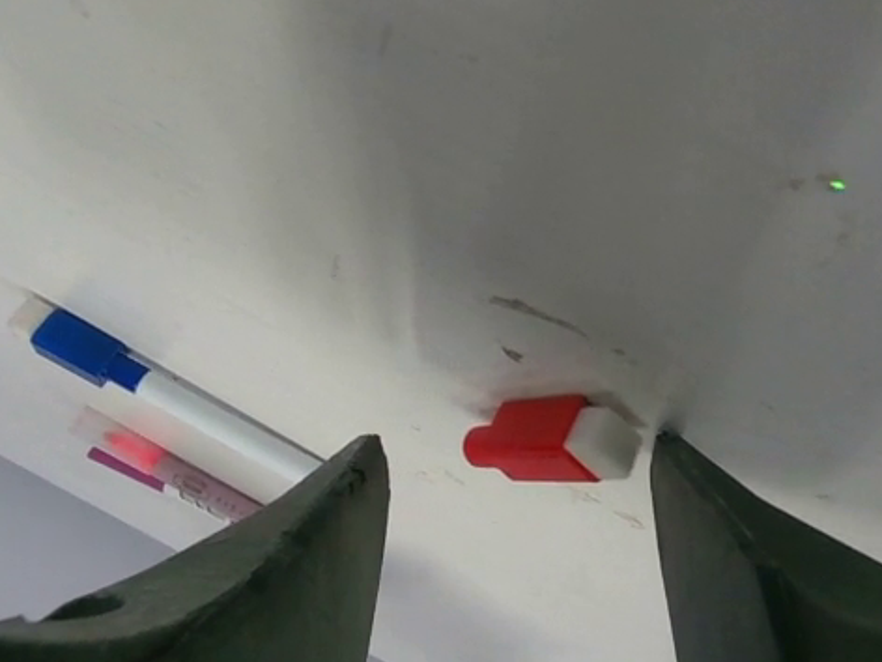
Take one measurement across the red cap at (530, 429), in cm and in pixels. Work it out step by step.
True size ≈ 1.5 cm
Edges: (530, 401), (530, 479)
Size in pixels = 479 - 401 = 78 px
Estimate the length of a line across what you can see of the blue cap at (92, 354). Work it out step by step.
True size ≈ 3.3 cm
Edges: (39, 324), (139, 380)
Size in pixels = sqrt((139 - 39)^2 + (380 - 324)^2) = 115 px
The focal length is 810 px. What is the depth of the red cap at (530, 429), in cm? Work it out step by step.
Distance = focal length * true size / size in pixels = 810 * 1.5 / 78 = 15.6 cm
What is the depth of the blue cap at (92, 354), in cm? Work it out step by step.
Distance = focal length * true size / size in pixels = 810 * 3.3 / 115 = 23.2 cm
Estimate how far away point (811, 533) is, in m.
0.094
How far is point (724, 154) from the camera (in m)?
0.089
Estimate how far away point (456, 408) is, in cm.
17.8
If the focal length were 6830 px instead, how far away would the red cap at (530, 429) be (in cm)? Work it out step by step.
Distance = focal length * true size / size in pixels = 6830 * 1.5 / 78 = 131.3 cm
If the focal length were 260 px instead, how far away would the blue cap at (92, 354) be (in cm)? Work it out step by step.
Distance = focal length * true size / size in pixels = 260 * 3.3 / 115 = 7.5 cm
